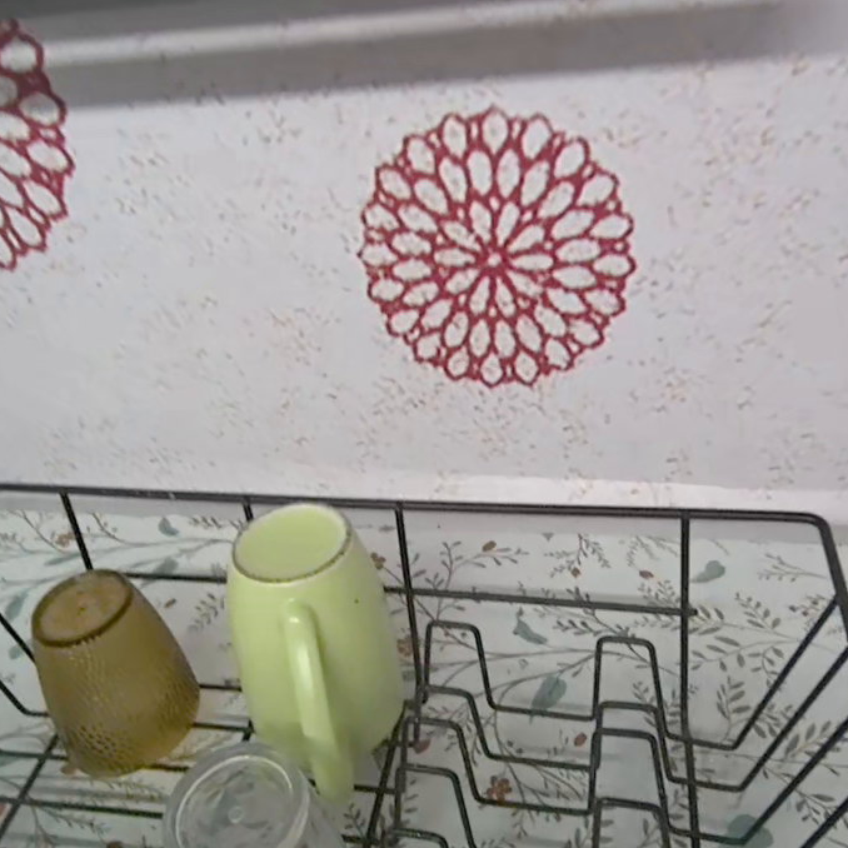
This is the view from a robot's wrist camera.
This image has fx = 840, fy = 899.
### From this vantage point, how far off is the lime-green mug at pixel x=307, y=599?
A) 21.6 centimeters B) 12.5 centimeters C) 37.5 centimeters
C

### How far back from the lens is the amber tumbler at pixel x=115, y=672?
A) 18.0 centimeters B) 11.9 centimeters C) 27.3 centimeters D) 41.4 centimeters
D

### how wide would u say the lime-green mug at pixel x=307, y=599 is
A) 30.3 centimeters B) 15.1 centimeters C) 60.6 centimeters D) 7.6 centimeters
D

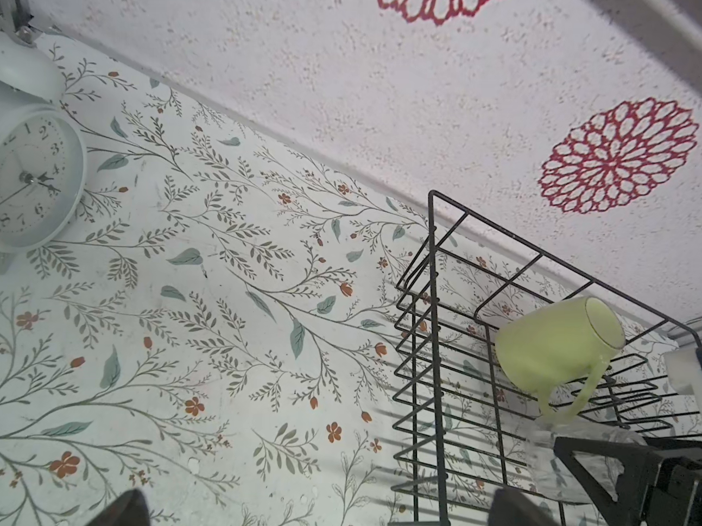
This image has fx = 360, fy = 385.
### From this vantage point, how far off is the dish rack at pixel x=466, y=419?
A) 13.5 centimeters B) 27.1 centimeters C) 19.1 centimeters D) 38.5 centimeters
D

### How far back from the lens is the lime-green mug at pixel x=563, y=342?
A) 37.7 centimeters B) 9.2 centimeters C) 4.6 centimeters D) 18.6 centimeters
A

